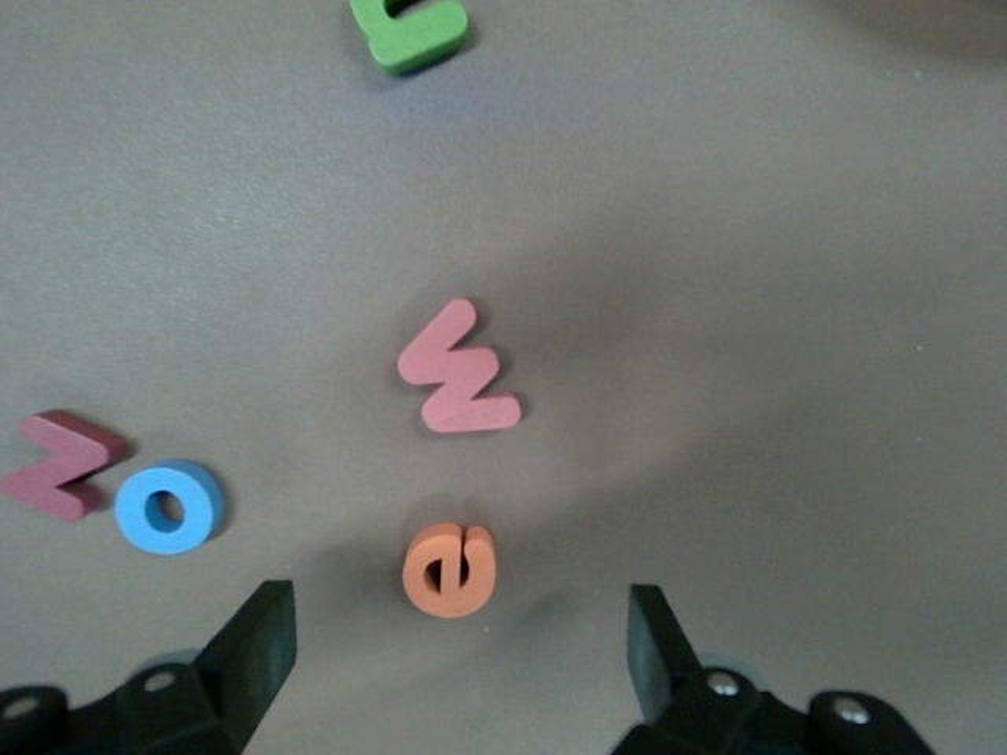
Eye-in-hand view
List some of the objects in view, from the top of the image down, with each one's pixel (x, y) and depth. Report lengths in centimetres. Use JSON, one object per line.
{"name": "green foam letter", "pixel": [424, 36], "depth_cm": 14.1}
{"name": "pink foam letter", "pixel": [431, 357], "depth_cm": 15.6}
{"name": "pink foam letter", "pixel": [55, 485], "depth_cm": 15.6}
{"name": "blue foam letter", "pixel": [139, 515], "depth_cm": 15.9}
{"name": "orange foam letter", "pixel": [444, 576], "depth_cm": 16.6}

